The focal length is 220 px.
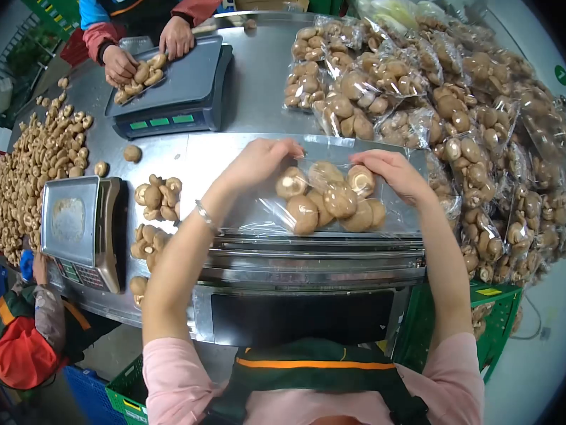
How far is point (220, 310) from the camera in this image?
1.327ft

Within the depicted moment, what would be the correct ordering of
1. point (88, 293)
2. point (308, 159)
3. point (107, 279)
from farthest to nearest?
point (88, 293), point (107, 279), point (308, 159)

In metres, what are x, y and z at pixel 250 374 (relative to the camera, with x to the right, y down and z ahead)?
(-0.039, 0.212, 0.227)

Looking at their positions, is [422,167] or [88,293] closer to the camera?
[422,167]

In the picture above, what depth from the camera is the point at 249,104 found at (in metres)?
0.58

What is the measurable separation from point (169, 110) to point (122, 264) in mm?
472

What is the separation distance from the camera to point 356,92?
1.500 feet

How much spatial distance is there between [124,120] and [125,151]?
0.10 m

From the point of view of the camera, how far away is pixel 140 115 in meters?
0.47

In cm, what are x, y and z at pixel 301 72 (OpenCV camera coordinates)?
(6.0, -40.6, 53.6)

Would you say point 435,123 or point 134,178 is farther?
point 134,178

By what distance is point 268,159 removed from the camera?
29.2 centimetres

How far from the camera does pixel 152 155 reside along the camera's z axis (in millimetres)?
550

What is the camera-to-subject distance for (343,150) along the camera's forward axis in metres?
0.38

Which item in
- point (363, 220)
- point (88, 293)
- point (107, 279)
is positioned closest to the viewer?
point (363, 220)

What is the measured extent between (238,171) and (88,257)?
51.5cm

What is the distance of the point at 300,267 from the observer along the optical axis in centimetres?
38.0

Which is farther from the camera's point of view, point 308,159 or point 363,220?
point 308,159

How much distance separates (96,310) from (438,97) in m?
1.25

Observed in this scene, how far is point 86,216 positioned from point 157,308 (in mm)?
446

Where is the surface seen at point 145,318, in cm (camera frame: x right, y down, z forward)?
(-18.1, 14.1, 22.2)

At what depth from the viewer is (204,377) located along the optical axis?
0.19 metres

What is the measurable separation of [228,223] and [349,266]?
23.1 centimetres
